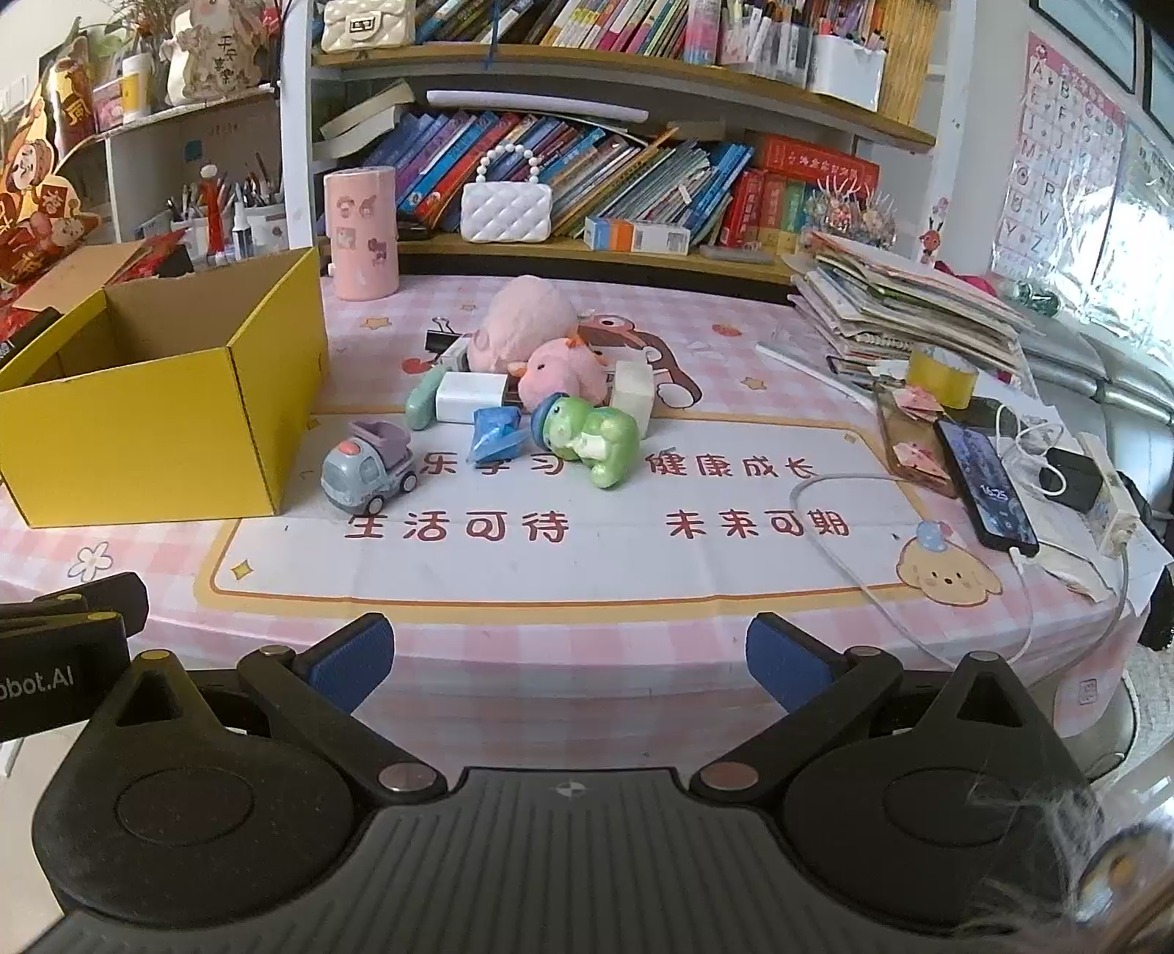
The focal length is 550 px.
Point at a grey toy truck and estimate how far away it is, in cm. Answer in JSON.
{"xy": [370, 475], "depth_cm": 31.9}
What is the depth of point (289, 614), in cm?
26.6
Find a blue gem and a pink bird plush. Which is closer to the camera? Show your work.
Blue gem: pixel (494, 434), depth ≈ 37.3 cm
Pink bird plush: pixel (564, 365), depth ≈ 41.3 cm
Compare the depths: 37.3 < 41.3
Closer to the camera: blue gem
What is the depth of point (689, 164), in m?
0.709
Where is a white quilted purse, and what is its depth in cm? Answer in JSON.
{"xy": [505, 211], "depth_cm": 69.1}
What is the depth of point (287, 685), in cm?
7.4
